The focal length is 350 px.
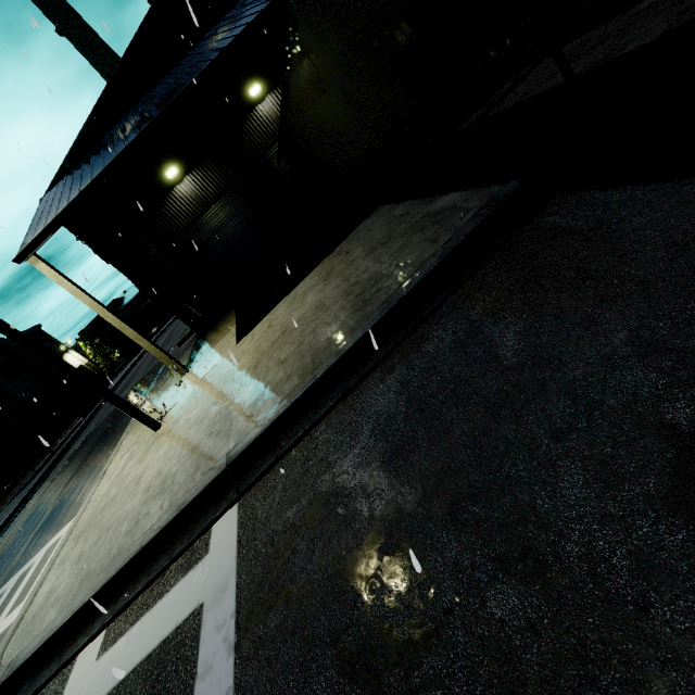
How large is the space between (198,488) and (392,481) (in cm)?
312

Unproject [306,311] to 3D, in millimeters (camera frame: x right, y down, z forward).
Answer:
(-842, -752, 7184)

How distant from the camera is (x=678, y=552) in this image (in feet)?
5.11

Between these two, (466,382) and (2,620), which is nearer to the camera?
(466,382)

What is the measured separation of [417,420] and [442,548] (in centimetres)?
115

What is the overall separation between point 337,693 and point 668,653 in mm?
1752

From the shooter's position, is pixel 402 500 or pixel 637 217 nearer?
pixel 402 500

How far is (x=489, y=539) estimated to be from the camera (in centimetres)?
212

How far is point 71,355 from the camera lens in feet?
229

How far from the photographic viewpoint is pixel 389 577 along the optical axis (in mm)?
2379

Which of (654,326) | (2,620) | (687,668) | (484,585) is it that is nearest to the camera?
(687,668)

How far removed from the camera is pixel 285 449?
14.3 ft

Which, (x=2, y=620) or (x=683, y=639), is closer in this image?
(x=683, y=639)

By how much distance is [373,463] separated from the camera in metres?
3.24

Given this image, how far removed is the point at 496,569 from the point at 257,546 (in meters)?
2.46

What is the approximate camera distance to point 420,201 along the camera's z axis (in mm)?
7074

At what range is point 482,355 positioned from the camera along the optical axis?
324 cm

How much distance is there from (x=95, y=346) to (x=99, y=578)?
80.5 m

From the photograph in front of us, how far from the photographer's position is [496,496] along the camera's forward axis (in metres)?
2.26

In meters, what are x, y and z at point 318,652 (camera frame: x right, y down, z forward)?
(-0.19, 2.06, 2.35)

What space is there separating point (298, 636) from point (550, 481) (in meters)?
2.09

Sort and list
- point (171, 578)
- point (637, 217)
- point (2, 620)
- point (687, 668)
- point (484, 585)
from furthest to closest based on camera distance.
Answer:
1. point (2, 620)
2. point (171, 578)
3. point (637, 217)
4. point (484, 585)
5. point (687, 668)

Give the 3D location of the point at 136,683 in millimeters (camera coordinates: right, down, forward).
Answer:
(-2037, 3242, 3352)
